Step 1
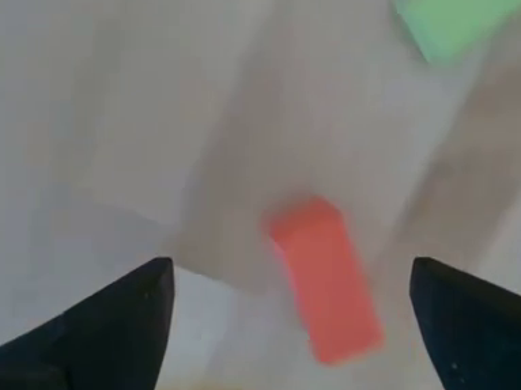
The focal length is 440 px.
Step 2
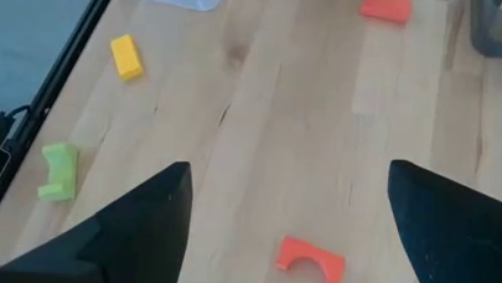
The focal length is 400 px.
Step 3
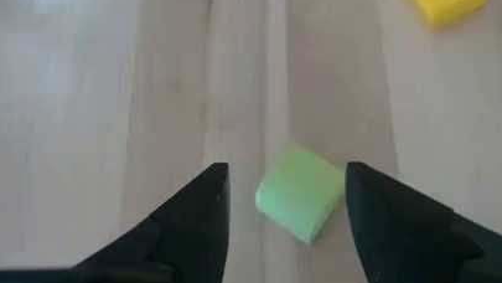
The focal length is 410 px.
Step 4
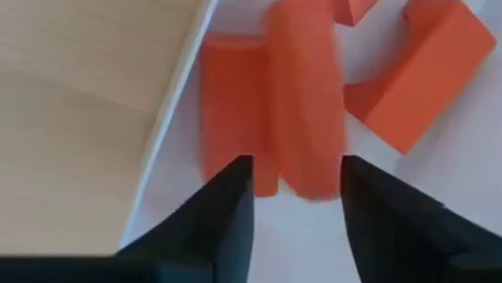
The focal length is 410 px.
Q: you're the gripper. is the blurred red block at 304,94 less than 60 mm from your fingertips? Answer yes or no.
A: yes
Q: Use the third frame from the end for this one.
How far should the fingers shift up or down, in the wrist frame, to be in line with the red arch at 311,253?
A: 203 mm down.
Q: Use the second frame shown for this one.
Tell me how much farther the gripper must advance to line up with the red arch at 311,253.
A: Estimated 219 mm.
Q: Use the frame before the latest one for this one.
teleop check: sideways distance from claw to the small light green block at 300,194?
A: Roughly 11 mm to the right.
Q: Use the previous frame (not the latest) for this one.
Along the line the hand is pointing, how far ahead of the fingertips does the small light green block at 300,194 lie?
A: 61 mm or so.
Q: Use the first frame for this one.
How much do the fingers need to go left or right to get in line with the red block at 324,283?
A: It comes to 22 mm to the right.
